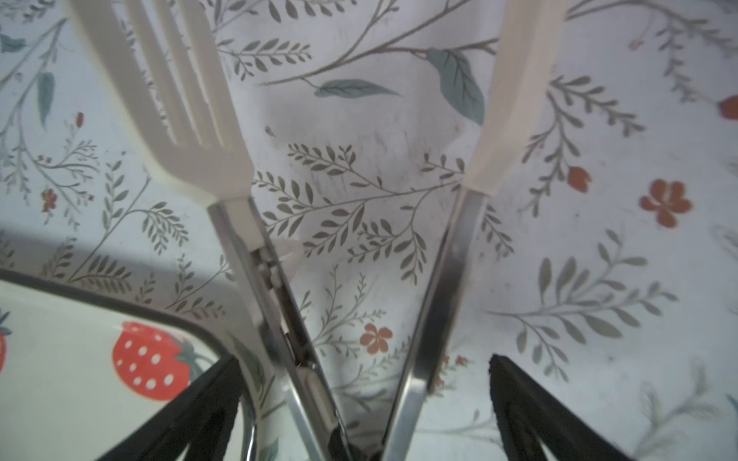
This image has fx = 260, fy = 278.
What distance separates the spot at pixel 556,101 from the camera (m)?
0.107 m

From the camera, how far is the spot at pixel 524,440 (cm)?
7.9 cm

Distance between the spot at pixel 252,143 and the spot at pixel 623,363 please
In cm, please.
18.8 cm

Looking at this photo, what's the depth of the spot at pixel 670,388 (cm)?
10.0 cm

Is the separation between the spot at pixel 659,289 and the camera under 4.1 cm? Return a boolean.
false

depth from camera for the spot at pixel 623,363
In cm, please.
10.3 cm

